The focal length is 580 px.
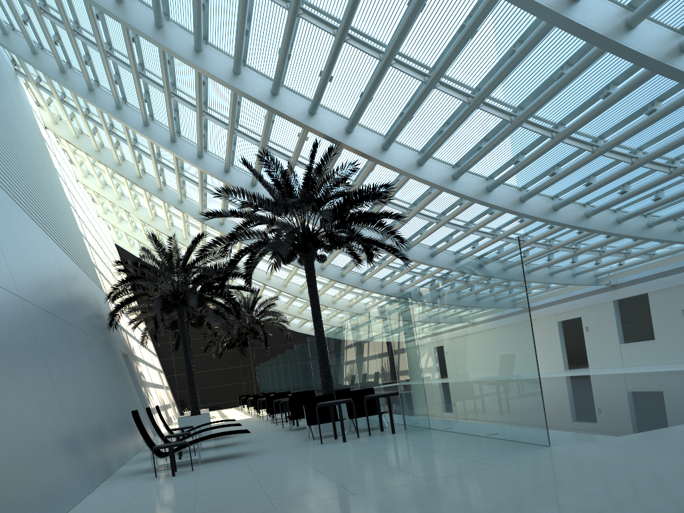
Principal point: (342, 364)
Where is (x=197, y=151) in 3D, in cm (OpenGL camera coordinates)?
(-475, 699, -1912)

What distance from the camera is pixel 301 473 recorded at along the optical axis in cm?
795

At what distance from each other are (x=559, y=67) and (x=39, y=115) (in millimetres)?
21219

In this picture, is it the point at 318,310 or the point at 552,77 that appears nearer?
the point at 552,77

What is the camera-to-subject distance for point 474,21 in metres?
9.33

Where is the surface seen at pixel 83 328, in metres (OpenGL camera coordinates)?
(-6.34, 0.90, -14.30)

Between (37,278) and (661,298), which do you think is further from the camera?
(661,298)

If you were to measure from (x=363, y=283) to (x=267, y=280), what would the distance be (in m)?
7.22

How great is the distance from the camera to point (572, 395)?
1430 cm

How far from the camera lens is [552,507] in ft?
14.7

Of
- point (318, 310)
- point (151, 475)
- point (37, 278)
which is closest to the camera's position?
point (151, 475)

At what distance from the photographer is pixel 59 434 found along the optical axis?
27.9 feet

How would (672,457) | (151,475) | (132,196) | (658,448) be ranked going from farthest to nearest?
(132,196)
(151,475)
(658,448)
(672,457)

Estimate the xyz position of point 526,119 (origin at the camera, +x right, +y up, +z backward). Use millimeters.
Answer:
(3600, 4788, -11352)

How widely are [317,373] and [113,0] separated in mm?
11340

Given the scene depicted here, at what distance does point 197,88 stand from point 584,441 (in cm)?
1288

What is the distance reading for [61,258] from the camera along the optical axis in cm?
1501

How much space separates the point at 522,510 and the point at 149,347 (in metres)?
35.5

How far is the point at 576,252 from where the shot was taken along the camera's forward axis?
18.8 metres

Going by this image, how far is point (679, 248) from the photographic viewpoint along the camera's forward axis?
18329 mm

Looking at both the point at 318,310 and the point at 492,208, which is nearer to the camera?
the point at 318,310

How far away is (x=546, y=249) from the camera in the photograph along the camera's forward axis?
18735 millimetres

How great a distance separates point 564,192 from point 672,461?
11105 mm
